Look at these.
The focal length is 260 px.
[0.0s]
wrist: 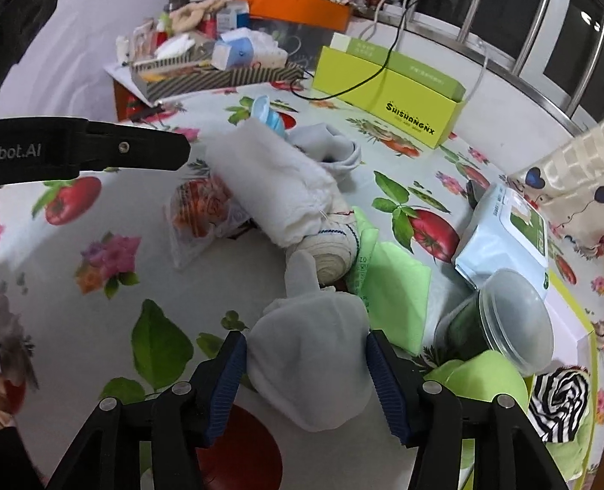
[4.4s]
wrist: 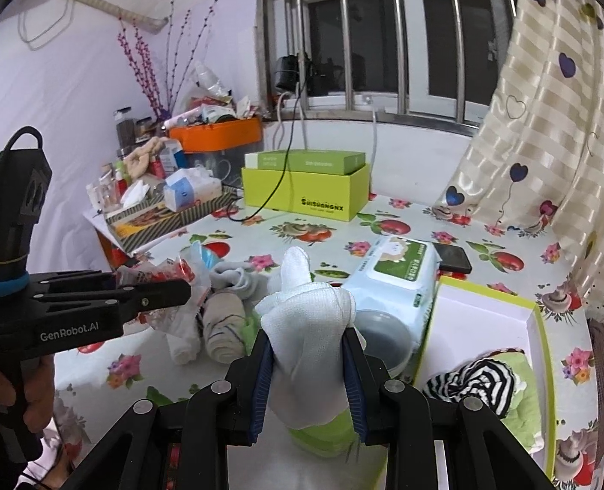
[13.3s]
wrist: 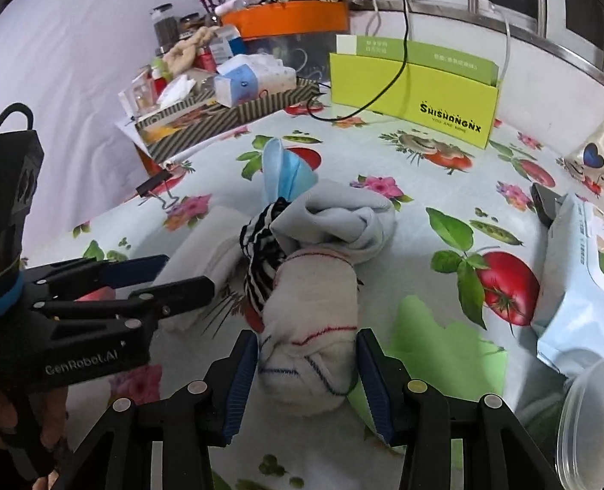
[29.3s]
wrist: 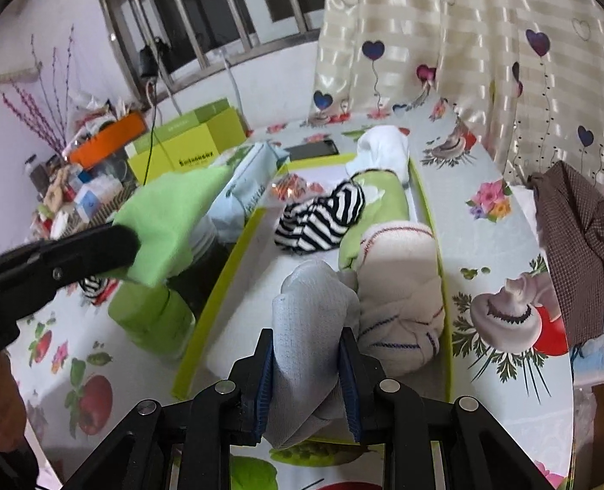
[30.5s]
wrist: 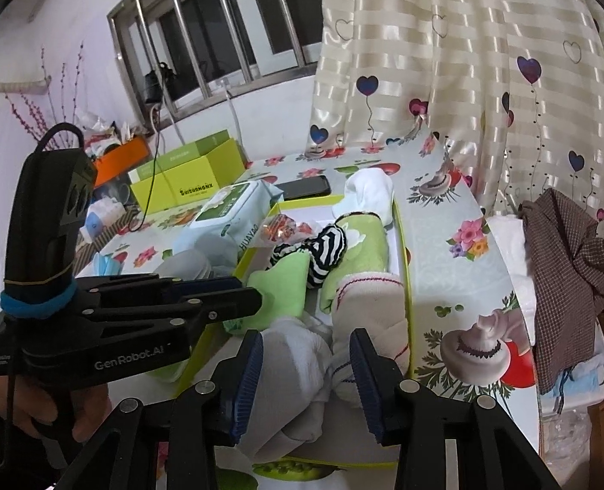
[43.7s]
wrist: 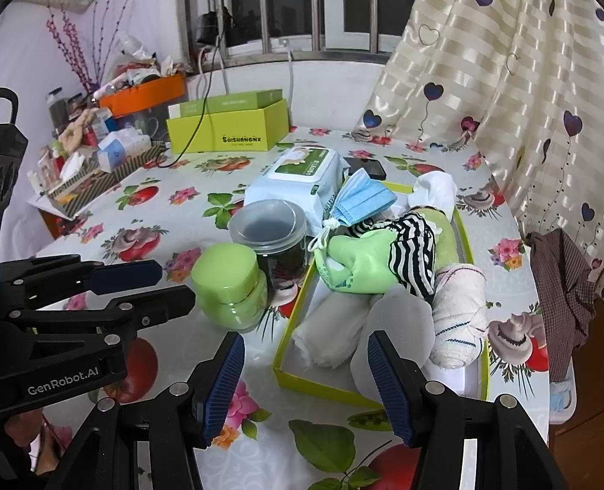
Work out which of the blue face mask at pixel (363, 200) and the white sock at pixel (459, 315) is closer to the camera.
white sock

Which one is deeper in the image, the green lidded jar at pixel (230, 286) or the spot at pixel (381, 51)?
spot at pixel (381, 51)

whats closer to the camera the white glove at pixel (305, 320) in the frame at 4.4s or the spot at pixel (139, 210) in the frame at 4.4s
white glove at pixel (305, 320) in the frame at 4.4s

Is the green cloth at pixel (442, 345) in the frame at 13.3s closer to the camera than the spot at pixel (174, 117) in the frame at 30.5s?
Yes.

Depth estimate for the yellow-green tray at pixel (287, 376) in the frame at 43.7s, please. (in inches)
6.3

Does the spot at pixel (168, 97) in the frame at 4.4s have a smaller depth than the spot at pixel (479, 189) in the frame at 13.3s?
No.

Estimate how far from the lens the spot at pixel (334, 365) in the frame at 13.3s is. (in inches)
4.0

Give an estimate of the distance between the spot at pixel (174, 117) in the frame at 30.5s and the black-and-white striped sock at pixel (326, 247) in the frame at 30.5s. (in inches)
28.1

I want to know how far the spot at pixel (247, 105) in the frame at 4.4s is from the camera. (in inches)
27.8

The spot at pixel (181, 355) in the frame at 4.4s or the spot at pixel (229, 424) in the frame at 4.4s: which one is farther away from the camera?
spot at pixel (181, 355) in the frame at 4.4s

